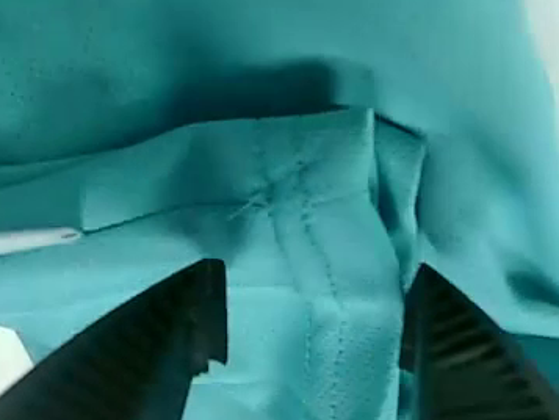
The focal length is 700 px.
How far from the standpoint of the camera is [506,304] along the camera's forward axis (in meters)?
0.143

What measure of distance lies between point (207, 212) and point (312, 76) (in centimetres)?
3.1

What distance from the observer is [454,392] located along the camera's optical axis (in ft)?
0.318

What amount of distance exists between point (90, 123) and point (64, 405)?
54mm

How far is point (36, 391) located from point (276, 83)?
0.214ft

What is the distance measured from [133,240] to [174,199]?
11 mm

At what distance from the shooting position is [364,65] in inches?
4.90

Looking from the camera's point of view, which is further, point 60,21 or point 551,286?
point 551,286

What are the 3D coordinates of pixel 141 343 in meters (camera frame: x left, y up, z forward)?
(0.021, -0.020, 0.108)

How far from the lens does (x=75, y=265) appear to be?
0.132m

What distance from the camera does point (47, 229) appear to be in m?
0.125

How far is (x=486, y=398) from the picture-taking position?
0.096m

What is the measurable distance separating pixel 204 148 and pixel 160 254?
0.021m

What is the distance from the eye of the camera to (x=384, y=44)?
12.2cm

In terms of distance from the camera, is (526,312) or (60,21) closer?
(60,21)

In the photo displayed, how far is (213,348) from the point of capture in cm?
12.8

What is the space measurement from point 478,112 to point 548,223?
0.027 metres

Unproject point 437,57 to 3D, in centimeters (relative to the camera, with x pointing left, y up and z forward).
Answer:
(-2.8, 2.7, 12.3)

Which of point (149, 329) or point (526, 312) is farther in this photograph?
point (526, 312)

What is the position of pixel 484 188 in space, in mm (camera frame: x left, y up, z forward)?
(-39, 4, 134)

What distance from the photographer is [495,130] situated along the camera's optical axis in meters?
0.129
